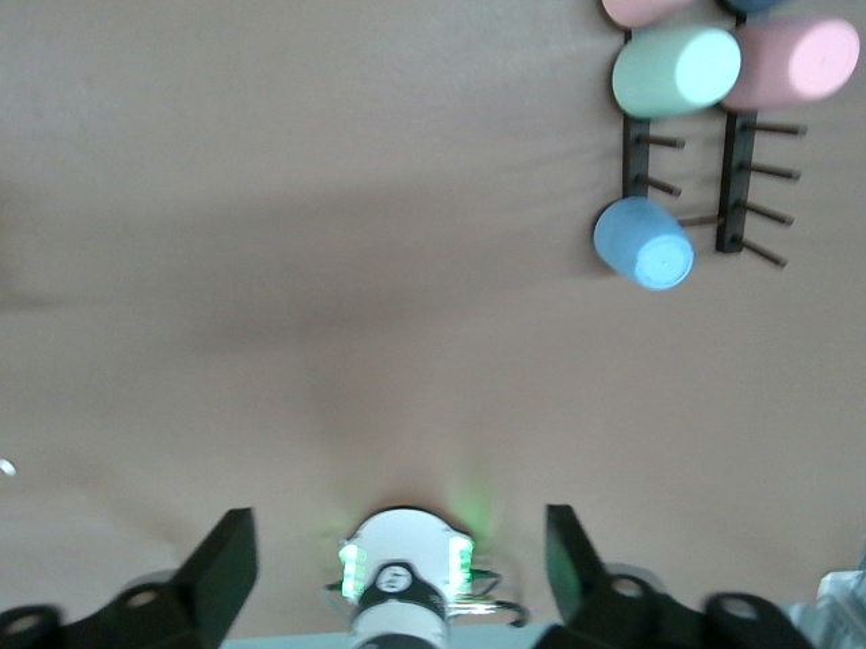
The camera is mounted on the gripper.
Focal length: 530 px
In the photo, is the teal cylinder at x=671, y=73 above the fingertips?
yes

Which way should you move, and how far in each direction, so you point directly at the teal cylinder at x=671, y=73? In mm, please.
right 204 millimetres / up 233 millimetres

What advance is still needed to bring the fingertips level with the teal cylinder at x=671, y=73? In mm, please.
283 millimetres

